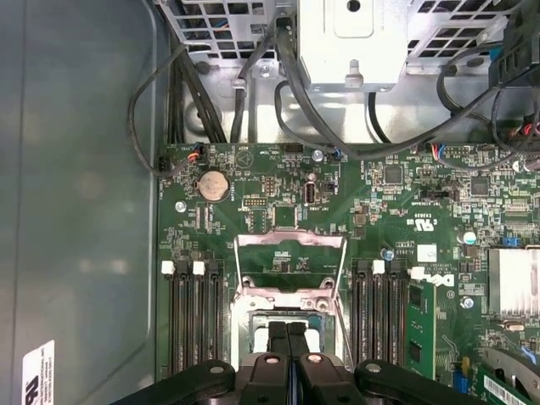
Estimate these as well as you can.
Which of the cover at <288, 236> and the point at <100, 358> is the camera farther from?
The cover at <288, 236> is further away.

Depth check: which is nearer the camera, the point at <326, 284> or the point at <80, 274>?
It looks like the point at <80, 274> is nearer.

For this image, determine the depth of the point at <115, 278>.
Roughly 18.0 centimeters.

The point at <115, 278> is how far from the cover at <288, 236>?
My estimate is 10.8 centimeters.

